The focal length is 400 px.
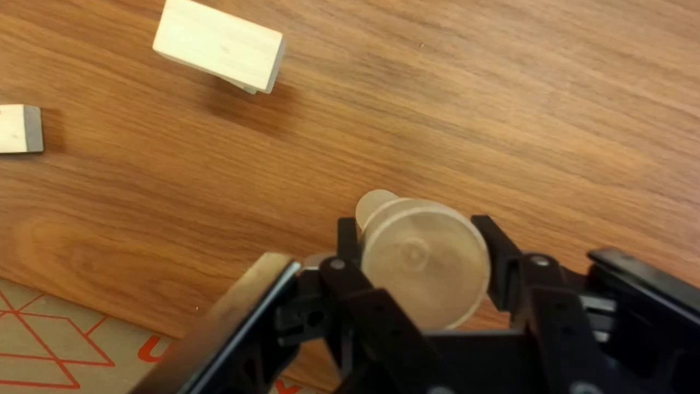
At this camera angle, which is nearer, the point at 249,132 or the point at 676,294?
the point at 676,294

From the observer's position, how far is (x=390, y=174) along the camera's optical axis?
10.45 inches

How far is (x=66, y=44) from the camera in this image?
0.262m

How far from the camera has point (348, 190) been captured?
0.267 m

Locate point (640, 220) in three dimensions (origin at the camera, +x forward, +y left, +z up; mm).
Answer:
(266, -192, -15)

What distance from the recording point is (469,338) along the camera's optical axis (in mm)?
94

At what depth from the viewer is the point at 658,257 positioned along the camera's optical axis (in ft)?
0.880

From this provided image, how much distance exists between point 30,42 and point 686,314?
357 mm

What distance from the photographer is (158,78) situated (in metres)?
0.263

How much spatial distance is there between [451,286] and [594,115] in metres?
0.189

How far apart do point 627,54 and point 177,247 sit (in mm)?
319

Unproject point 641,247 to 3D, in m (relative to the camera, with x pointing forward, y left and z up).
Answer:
(0.268, -0.194, -0.034)

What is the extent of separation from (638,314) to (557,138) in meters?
0.181

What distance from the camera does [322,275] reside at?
11.9 centimetres

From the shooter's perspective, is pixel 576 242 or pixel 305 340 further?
pixel 576 242

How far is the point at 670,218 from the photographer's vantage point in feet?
0.872

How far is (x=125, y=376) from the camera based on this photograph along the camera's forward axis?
240 mm

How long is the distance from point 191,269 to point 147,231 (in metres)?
0.039

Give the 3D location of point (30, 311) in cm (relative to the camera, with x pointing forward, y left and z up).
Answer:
(26.8, 21.2, -7.6)

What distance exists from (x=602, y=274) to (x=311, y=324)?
8.6 cm
